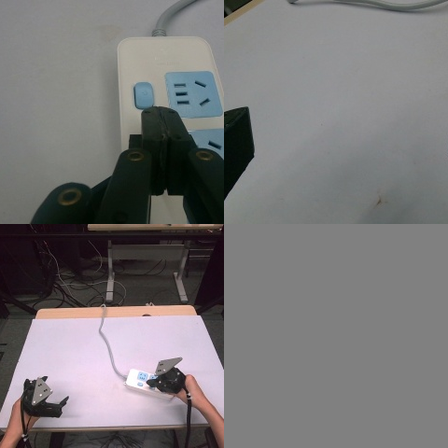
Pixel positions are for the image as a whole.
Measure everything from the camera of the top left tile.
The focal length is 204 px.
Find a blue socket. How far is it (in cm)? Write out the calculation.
Location: (193, 94)
Edge pixels: (168, 96), (217, 93)
Size in pixels = √((217 - 168)² + (96 - 93)²) = 49 px
Physical size ≈ 3.3 cm
Distance = focal length × physical size / size in pixels = 204 × 3.3 / 49 = 13.7 cm
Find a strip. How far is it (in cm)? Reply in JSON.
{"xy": [161, 56], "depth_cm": 14.3}
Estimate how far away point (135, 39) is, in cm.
14.8
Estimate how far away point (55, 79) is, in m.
0.165
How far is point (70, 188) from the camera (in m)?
0.059
